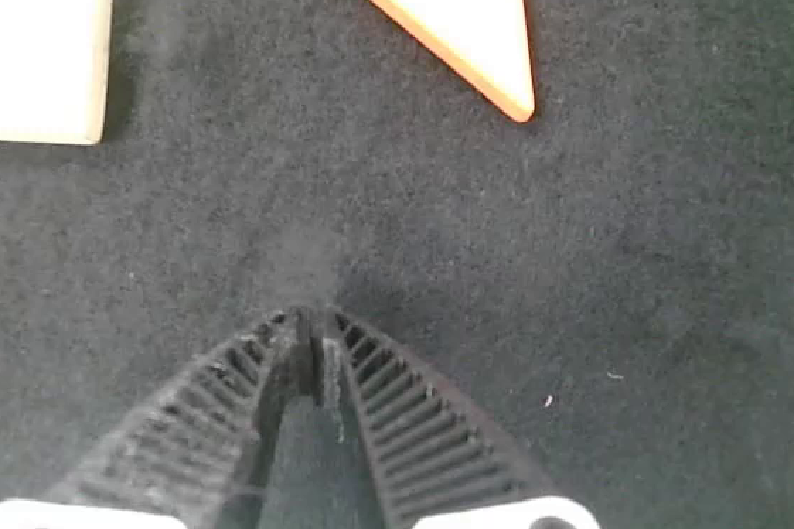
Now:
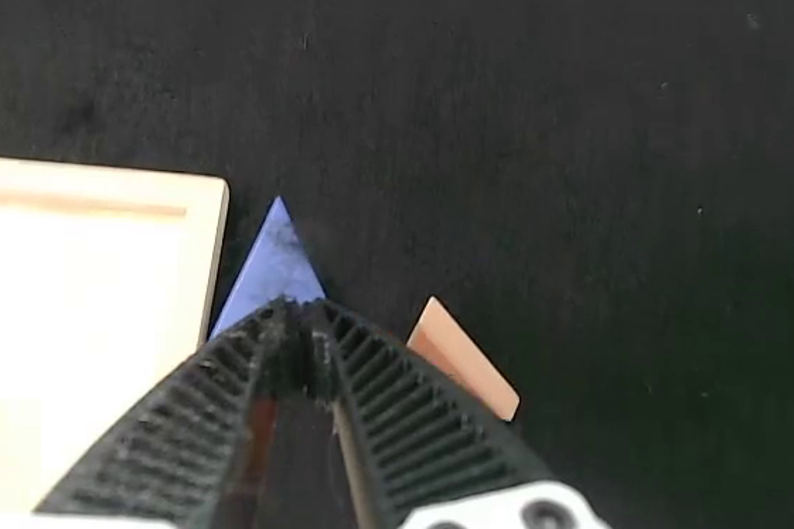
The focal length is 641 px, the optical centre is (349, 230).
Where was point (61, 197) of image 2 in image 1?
out of view
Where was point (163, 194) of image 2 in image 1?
out of view
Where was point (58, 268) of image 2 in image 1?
out of view
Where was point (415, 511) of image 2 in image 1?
on the gripper
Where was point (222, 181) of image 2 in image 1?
out of view
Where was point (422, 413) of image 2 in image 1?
on the gripper
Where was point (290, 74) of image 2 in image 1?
out of view
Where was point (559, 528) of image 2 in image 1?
on the gripper
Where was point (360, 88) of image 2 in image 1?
out of view
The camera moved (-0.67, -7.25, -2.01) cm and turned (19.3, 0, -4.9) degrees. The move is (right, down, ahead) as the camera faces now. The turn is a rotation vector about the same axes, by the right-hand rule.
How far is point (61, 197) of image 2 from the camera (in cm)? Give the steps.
Match in image 1: out of view, so can't triangulate
Estimated depth ≈ 19.3 cm
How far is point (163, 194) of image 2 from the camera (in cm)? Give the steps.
Match in image 1: out of view, so can't triangulate
Estimated depth ≈ 19.3 cm
